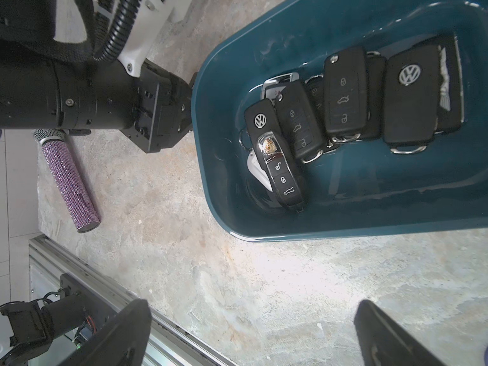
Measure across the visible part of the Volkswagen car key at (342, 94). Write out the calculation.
Real size ≈ 3.4 cm
Opposite edges: (324, 94), (367, 94)
Size in pixels = 367 − 324 = 43 px
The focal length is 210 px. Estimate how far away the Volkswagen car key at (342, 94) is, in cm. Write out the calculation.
Depth = focal length × real size ÷ size in pixels = 210 × 3.4 ÷ 43 = 16.6 cm
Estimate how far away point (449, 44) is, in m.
0.15
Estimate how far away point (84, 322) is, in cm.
45.5
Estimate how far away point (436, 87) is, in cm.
15.0
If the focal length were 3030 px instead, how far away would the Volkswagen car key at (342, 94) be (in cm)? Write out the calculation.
Depth = focal length × real size ÷ size in pixels = 3030 × 3.4 ÷ 43 = 239.6 cm
